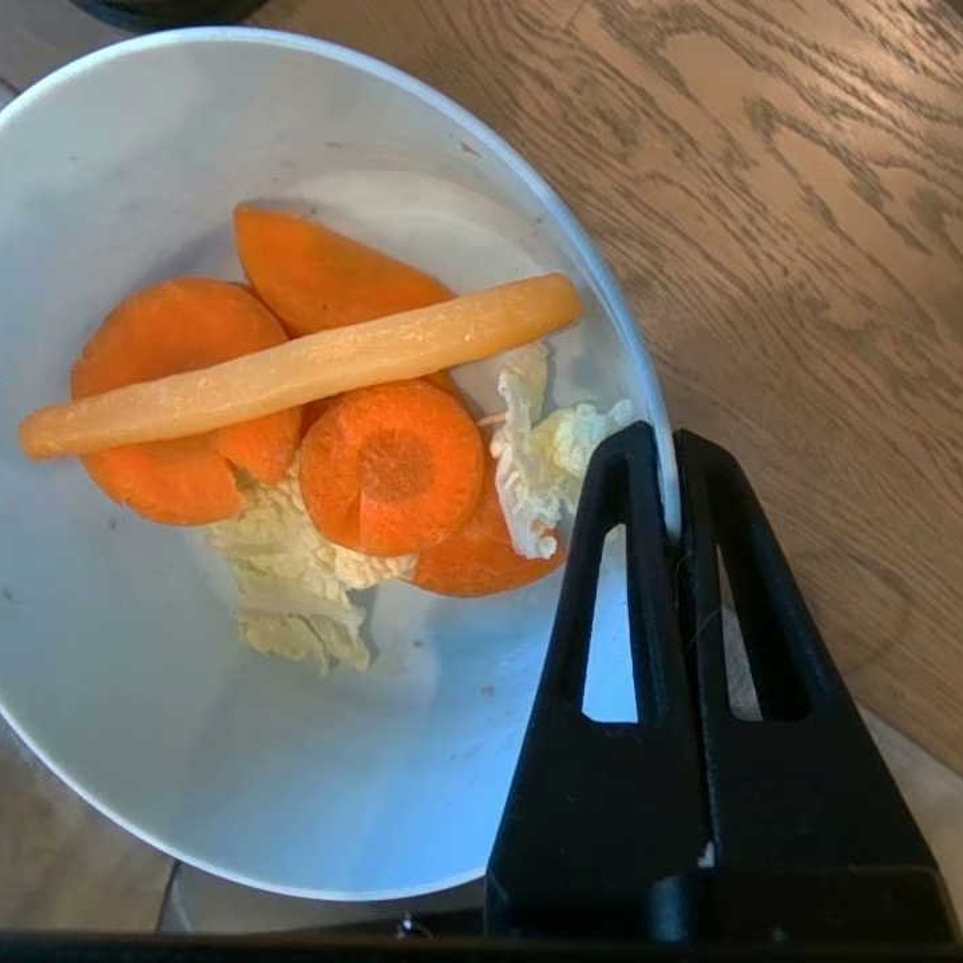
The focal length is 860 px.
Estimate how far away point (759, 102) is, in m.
0.570
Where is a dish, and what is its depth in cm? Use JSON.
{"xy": [70, 627], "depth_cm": 14.4}
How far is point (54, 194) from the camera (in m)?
0.124
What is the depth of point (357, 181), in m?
0.142
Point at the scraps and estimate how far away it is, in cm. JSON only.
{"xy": [325, 430], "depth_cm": 14.0}
